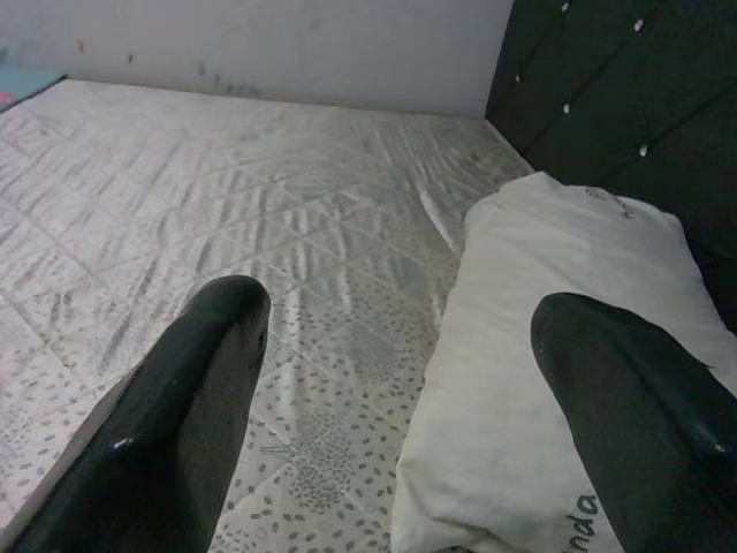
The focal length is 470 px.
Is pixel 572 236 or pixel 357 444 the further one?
pixel 572 236

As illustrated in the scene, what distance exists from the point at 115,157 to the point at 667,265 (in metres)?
0.96

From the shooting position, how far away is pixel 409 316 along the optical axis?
2.176ft

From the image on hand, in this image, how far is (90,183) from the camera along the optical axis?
828 millimetres

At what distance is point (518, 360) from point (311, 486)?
0.23m

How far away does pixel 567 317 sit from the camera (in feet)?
0.30

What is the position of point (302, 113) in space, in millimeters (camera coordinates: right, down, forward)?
(-198, -447, 1282)

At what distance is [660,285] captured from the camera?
1.660 feet

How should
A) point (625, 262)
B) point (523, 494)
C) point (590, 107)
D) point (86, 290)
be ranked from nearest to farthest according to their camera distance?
point (523, 494), point (625, 262), point (86, 290), point (590, 107)

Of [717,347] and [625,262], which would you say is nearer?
[717,347]

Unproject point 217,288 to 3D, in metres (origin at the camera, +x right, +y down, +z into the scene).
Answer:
(-0.031, 0.002, 0.092)

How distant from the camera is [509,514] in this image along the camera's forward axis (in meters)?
0.37

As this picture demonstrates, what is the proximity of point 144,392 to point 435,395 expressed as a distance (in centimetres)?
39.5

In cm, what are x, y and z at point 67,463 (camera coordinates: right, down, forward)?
(-3.8, 2.3, 5.7)

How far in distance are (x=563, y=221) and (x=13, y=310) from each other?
0.70 meters

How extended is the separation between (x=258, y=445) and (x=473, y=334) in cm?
24.4

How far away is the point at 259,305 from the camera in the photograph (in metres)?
0.10

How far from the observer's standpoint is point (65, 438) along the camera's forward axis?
17.63 inches

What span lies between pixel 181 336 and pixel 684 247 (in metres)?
0.72

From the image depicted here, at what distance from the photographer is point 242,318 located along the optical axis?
0.08 m

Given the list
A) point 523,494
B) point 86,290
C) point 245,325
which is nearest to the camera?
point 245,325

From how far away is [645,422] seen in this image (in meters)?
0.07
